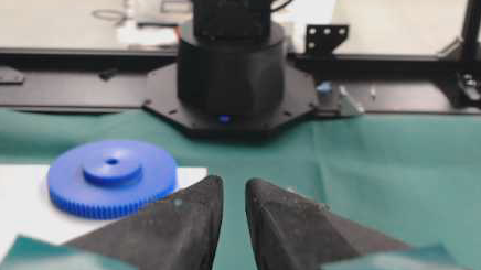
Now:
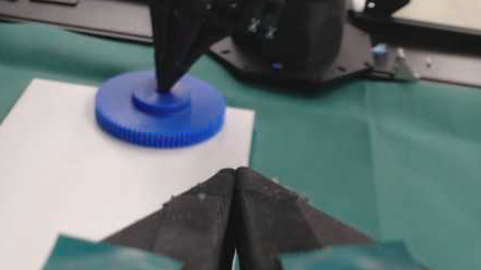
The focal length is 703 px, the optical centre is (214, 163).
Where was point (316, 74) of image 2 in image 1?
[262, 122]
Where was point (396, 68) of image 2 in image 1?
[340, 106]
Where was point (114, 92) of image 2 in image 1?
[65, 168]
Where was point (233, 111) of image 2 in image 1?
[184, 171]
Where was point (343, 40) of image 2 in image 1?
[286, 85]
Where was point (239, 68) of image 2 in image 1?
[187, 127]
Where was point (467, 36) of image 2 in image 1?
[407, 63]
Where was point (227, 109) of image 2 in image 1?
[179, 169]
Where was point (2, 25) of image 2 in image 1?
out of view
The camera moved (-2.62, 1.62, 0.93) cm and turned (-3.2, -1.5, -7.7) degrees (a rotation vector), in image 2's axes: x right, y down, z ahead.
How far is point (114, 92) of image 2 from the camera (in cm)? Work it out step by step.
Match in image 1: (65, 168)
Lens distortion: small
Without the rotation = (65, 168) rotated by (3.2, 1.5, 7.7) degrees = (87, 110)
Shift in x = 87 − 114 = -27 px
Pixels from centre = 87 − 214 = -127 px
Depth = (focal length × move right − pixels from centre × move ahead) / shift = (703 × (-2.62) − (-127) × 0.93) / (-27) = (-1841.86 − (-118.11)) / (-27) = -1723.75 / (-27) = 63.8 cm
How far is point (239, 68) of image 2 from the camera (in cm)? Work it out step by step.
Match in image 1: (187, 127)
Lens distortion: small
Without the rotation = (187, 127) rotated by (3.2, 1.5, 7.7) degrees = (213, 86)
Shift in x = 213 − 239 = -26 px
Pixels from centre = 213 − 214 = -1 px
Depth = (focal length × move right − pixels from centre × move ahead) / shift = (703 × (-2.62) − (-1) × 0.93) / (-26) = (-1841.86 − (-0.93)) / (-26) = -1840.93 / (-26) = 70.8 cm
